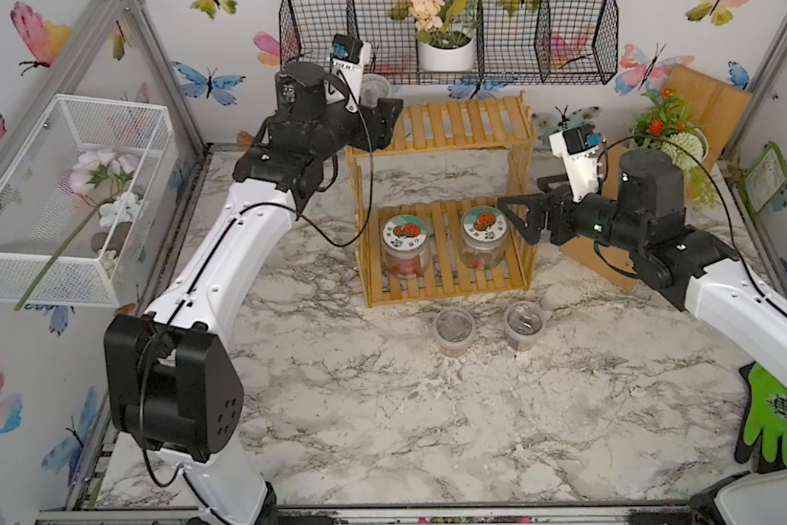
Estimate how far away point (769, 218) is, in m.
1.15
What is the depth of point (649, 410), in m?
0.88
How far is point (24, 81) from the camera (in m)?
0.78
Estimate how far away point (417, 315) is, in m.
0.97
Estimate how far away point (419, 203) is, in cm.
113.8
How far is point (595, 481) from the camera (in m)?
0.81
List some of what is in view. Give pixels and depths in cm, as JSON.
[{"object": "pink artificial flower stem", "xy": [99, 175], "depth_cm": 75.9}, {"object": "white pot with flowers", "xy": [440, 8], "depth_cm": 84.4}, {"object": "small green framed sign", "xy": [762, 184], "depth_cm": 115.1}]
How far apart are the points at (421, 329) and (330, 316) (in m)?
0.16
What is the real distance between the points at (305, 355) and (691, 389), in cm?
63.2
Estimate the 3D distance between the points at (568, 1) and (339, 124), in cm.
50.1
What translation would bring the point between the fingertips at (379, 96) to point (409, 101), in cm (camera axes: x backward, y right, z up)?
0.0, 4.4, -0.7
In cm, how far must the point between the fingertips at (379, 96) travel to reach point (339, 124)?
13.8
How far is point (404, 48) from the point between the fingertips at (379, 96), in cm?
15.0
